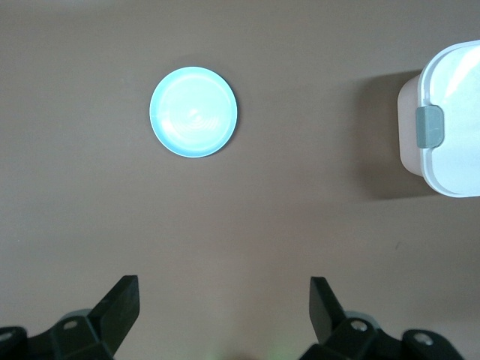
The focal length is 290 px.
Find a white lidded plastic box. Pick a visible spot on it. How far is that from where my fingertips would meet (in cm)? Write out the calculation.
Where the fingertips would meet: pixel (224, 293), depth: about 16.4 cm
White lidded plastic box: pixel (449, 121), depth: about 44.7 cm
Ahead = object depth - fingertip depth = 44.7 - 16.4 = 28.3 cm
Right of the fingertips: about 33.2 cm
Down from the fingertips: about -15.9 cm
Total distance = sqrt(ahead^2 + right^2 + down^2) = sqrt(28.3^2 + 33.2^2 + (-15.9)^2) = 46.4 cm
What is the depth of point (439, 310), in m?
0.653
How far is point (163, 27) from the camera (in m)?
0.599
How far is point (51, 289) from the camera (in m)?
0.701
